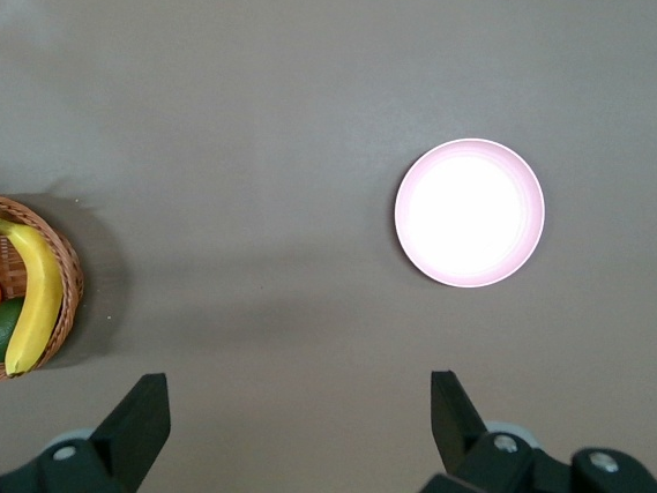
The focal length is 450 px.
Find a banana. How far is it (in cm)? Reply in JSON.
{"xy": [43, 299], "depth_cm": 56.2}
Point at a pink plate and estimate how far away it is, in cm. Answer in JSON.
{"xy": [469, 199], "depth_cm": 60.2}
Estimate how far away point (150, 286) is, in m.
0.626
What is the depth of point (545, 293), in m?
0.613
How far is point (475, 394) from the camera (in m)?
0.624
